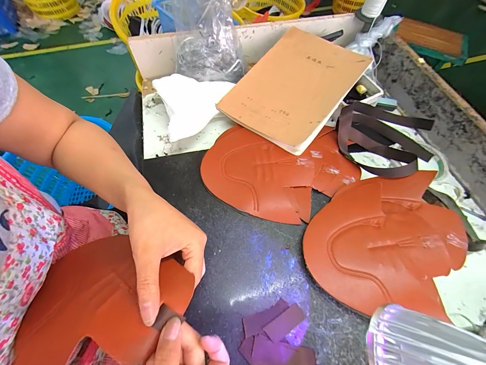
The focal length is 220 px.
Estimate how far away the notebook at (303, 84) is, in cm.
42.8
